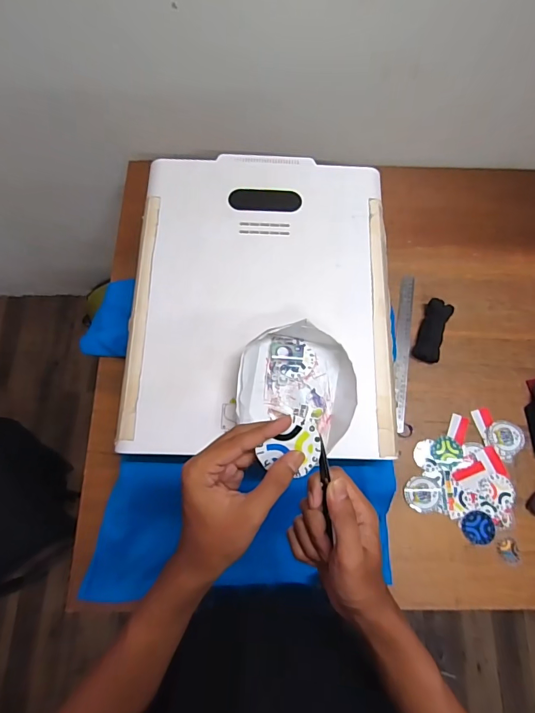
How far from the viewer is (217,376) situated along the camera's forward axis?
1.976ft

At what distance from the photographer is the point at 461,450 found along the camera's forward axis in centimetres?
73.9

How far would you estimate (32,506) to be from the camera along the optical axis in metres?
1.075

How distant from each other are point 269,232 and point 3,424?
0.852 metres

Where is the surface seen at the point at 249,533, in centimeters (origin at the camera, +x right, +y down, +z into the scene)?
(-1.5, 14.5, 33.3)

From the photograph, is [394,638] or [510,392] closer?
[394,638]

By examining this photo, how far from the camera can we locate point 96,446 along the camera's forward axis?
0.724 meters

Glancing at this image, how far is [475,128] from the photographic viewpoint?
3.338 feet

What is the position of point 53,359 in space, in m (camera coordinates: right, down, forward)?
(-0.851, 0.013, 1.622)

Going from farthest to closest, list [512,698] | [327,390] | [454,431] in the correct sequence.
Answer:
[512,698], [454,431], [327,390]

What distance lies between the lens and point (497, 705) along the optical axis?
4.173 feet

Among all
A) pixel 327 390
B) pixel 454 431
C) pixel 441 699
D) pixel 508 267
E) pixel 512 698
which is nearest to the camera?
pixel 441 699

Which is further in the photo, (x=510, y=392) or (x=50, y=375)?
(x=50, y=375)

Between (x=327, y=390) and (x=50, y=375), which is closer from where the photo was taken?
(x=327, y=390)

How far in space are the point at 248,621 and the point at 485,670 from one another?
1.167 metres

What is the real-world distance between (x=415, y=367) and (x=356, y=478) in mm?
273

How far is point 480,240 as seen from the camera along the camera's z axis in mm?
878

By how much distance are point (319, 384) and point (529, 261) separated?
0.603 m

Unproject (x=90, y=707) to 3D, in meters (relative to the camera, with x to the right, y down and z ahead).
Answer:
(-0.139, 0.276, 0.319)

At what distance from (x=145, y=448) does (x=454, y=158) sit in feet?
3.505

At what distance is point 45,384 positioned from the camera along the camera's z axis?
155.5cm

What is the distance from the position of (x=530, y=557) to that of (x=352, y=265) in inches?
22.83

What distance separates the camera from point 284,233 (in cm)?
67.5
